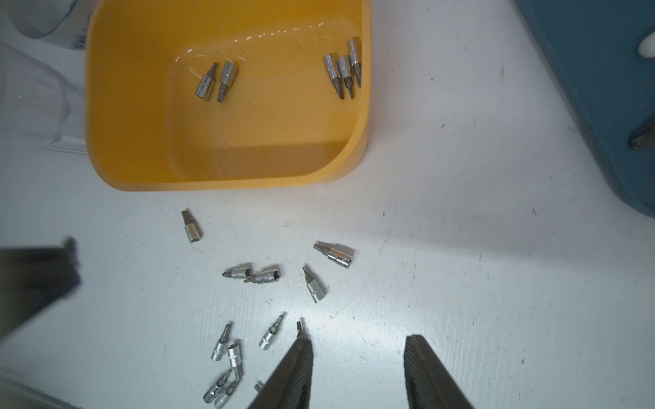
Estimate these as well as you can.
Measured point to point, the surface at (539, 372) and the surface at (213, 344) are 28.8 cm apart.
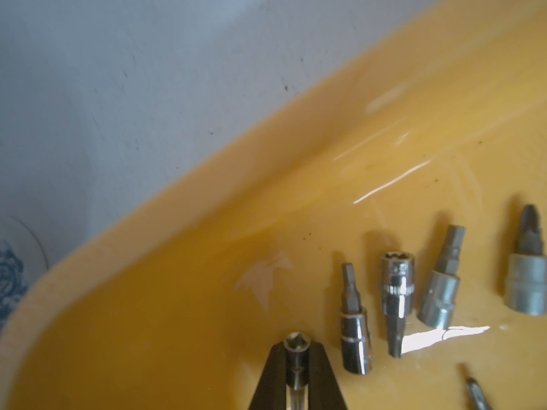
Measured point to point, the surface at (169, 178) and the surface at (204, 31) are 5.7 cm apart.
